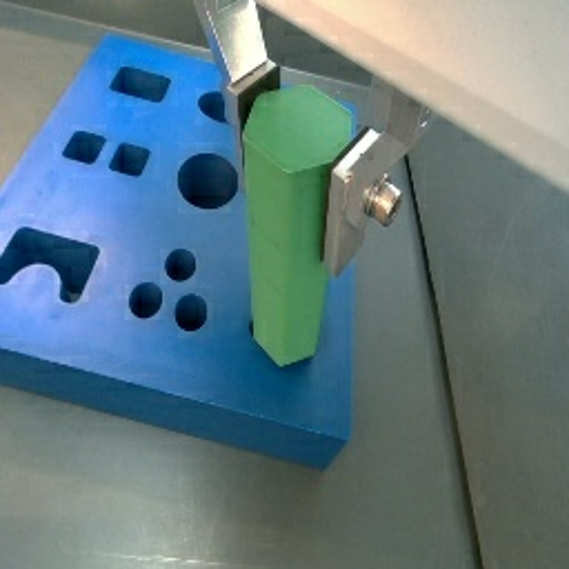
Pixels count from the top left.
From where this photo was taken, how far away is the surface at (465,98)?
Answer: 6.5 cm
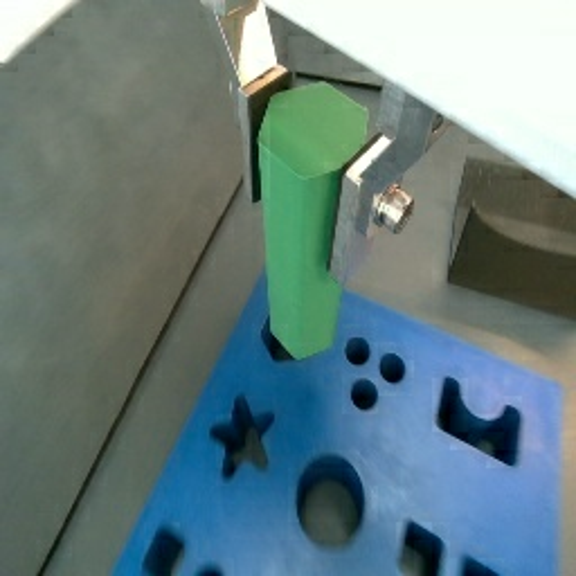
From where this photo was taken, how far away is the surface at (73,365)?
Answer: 28.9 cm
